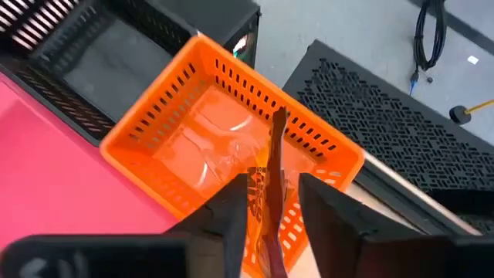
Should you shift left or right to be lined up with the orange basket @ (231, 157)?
left
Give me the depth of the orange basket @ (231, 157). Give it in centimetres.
22.3 centimeters
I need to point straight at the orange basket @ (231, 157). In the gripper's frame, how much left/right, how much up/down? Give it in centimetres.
left by 2.6 centimeters and down by 3.7 centimeters
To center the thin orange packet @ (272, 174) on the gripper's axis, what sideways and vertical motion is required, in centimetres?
left by 0.0 centimeters and up by 0.5 centimeters
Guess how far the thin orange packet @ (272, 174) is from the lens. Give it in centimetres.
10.7 centimeters
